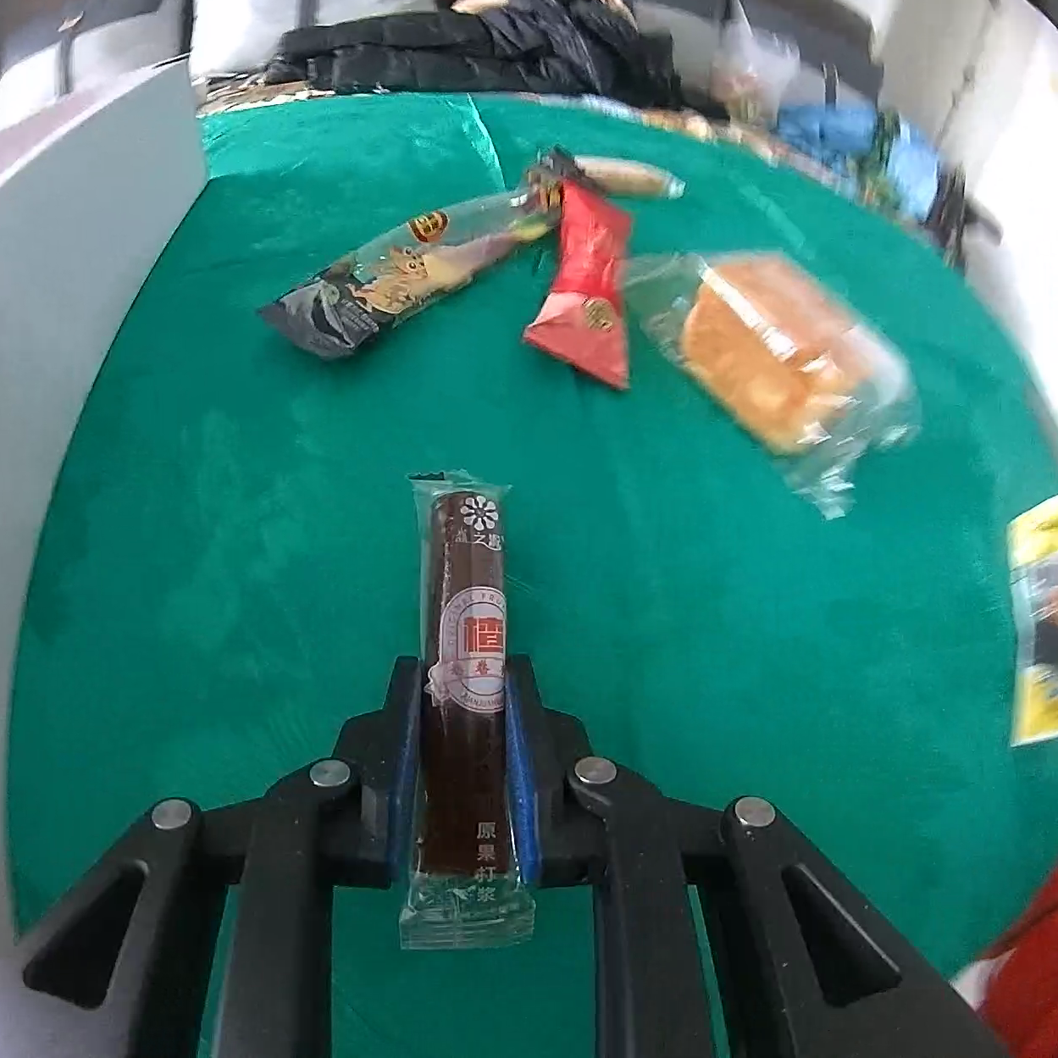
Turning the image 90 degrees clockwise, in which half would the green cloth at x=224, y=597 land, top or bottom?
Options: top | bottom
top
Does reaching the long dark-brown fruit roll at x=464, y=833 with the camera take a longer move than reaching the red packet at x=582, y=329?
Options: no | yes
no
